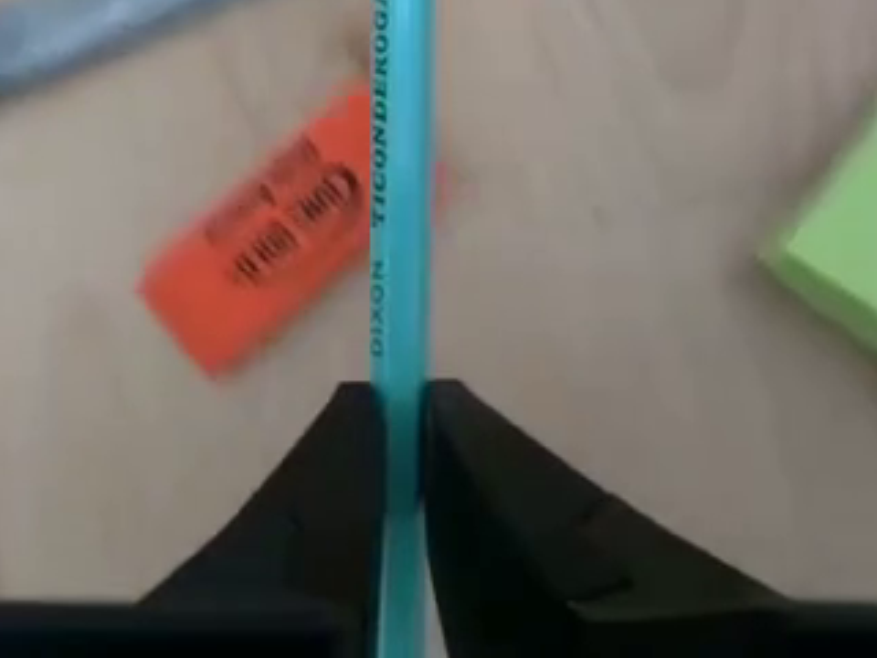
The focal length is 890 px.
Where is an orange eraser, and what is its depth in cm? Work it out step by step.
Pixel: (269, 267)
Opposite edges: (243, 182), (330, 281)
Size in pixels = √((330 - 243)² + (281 - 182)²) = 132 px
Physical size ≈ 2.1 cm
Distance from the camera = focal length × physical size / size in pixels = 890 × 2.1 / 132 = 14.2 cm
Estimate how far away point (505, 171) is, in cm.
13.7
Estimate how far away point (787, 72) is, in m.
0.13
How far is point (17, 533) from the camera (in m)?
0.14
